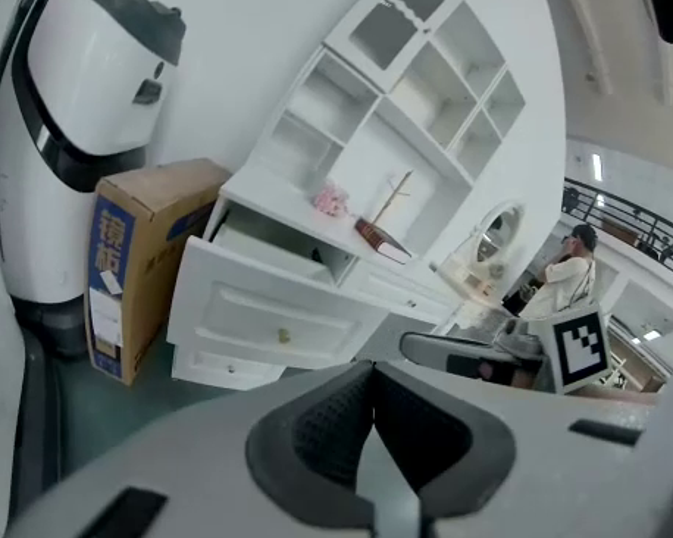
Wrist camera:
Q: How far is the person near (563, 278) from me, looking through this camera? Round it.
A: 101cm.
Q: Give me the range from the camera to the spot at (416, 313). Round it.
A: 85cm.
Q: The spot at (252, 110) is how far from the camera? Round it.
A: 81cm.
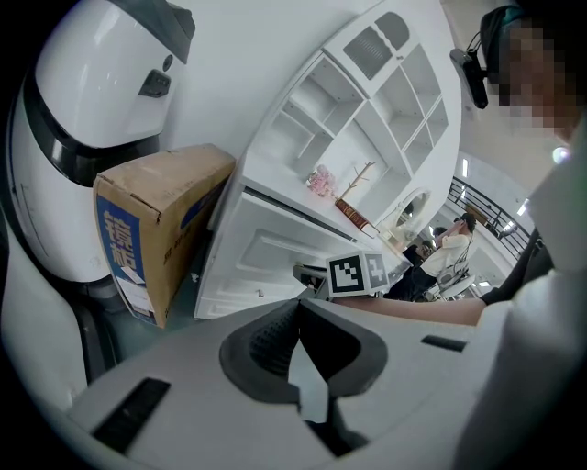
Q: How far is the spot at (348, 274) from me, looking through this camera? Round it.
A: 20cm.
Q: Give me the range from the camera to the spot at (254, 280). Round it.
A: 42cm.
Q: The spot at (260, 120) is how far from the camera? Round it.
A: 57cm.
